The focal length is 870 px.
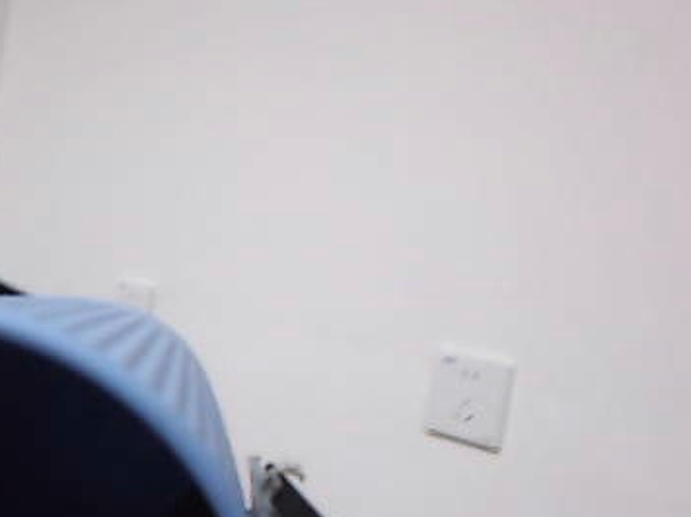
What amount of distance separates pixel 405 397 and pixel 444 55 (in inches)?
14.73

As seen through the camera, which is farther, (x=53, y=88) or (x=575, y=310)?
(x=53, y=88)

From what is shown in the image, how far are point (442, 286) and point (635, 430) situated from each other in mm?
241

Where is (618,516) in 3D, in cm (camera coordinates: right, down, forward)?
(24.7, 23.6, 82.0)

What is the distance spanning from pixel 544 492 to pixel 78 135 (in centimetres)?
82.7

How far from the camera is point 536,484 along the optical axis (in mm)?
869

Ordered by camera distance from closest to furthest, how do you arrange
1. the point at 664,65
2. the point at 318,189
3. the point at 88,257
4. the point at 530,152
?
the point at 664,65 < the point at 530,152 < the point at 318,189 < the point at 88,257

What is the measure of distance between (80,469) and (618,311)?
0.725 m

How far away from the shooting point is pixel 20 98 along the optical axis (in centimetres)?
137.0

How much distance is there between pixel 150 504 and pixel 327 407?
829 millimetres

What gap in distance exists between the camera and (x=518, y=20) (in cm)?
94.8

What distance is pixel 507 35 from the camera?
0.952 metres

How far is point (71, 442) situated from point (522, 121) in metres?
0.796

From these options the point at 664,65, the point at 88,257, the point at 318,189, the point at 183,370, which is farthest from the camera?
the point at 88,257

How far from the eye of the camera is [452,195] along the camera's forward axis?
3.151 ft

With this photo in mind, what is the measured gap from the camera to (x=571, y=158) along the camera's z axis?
898mm

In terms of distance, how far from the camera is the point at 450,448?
92.4 cm

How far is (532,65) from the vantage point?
3.063ft

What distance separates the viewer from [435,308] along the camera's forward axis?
95.5cm

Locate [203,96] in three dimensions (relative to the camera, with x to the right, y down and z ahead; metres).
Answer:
(-0.186, -0.213, 1.152)

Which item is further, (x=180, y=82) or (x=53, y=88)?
(x=53, y=88)

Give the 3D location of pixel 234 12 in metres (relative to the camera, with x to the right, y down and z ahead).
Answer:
(-0.143, -0.314, 1.140)

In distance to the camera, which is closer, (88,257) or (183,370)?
(183,370)
